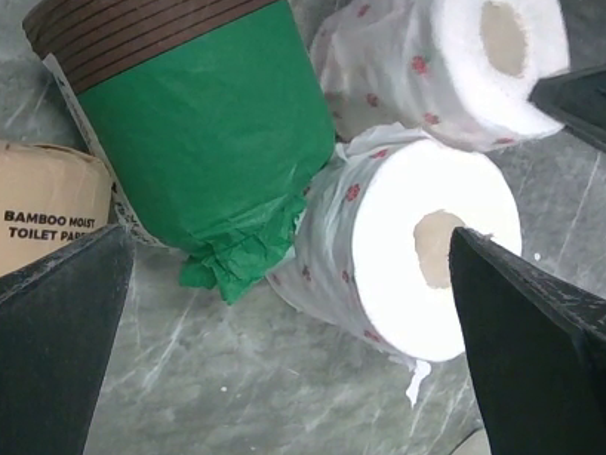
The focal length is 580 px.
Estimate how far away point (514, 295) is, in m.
0.110
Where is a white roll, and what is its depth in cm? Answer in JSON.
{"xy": [366, 267], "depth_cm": 26.4}
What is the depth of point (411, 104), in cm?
30.3
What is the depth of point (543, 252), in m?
0.491
